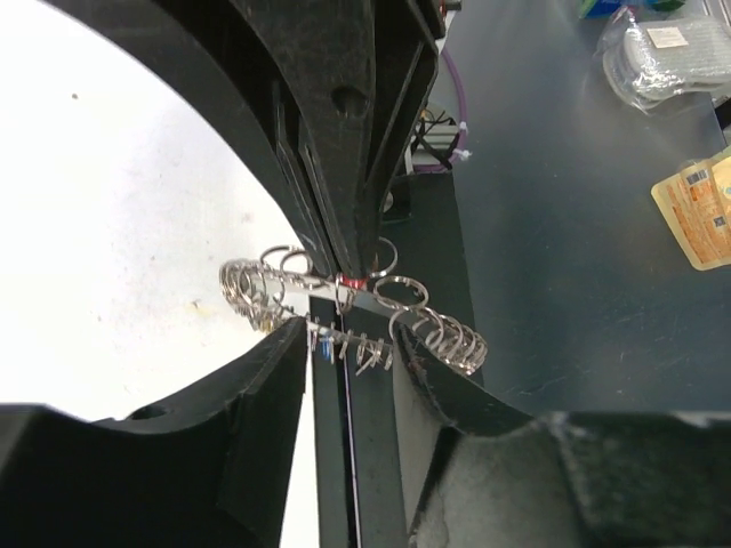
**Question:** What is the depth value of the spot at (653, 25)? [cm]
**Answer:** 52.6 centimeters

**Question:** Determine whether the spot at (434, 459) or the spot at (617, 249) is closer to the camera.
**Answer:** the spot at (434, 459)

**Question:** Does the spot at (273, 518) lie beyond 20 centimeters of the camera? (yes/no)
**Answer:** no

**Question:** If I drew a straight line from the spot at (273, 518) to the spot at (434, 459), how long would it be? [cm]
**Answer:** 6.3 centimeters

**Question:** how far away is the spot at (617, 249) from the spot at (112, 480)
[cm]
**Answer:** 56.0 centimeters

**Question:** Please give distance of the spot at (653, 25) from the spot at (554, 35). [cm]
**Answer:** 11.0 centimeters

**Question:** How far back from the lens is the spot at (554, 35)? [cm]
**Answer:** 58.0 centimeters

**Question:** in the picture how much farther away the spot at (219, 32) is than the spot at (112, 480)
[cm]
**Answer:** 4.3 centimeters

